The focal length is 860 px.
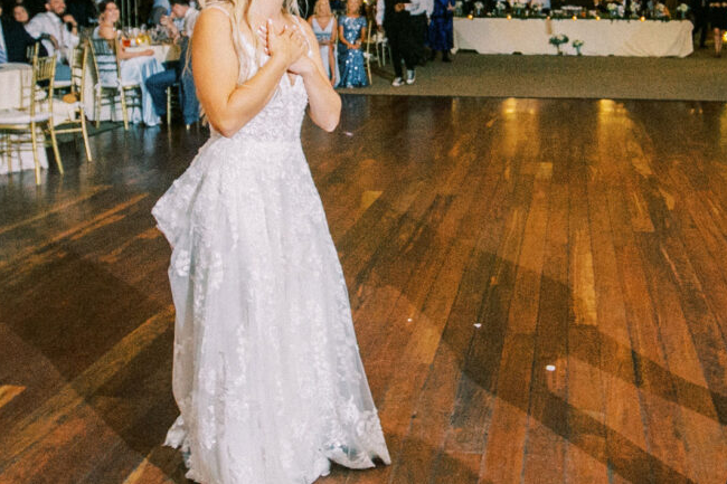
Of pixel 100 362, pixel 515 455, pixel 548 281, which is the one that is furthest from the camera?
pixel 548 281

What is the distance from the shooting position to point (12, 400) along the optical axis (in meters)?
2.92

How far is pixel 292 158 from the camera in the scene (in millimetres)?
2145

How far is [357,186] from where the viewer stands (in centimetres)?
553

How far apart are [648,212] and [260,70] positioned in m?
3.46

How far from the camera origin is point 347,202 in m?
5.13

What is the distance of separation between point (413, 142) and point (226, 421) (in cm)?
507

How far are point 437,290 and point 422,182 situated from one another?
1.96m

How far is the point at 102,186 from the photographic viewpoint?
5.76m

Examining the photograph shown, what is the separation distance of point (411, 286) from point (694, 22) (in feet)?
47.5

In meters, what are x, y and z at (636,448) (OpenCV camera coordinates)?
(0.78, 0.57, 2.47)

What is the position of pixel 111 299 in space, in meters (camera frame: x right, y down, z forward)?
(-1.02, 0.21, 3.76)

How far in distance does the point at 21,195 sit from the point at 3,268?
1578 millimetres

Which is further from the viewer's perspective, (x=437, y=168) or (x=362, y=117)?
(x=362, y=117)

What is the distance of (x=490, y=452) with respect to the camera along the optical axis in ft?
8.16

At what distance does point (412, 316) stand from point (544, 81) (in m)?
8.67

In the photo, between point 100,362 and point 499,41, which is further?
point 499,41

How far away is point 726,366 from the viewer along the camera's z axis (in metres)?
2.92

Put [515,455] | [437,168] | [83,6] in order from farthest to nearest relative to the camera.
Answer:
[83,6] > [437,168] > [515,455]

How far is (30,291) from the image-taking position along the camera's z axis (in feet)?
12.7

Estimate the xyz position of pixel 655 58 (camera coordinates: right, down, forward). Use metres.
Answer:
(5.39, -3.36, 15.04)

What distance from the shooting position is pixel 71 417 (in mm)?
2804

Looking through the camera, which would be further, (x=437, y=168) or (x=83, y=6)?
(x=83, y=6)
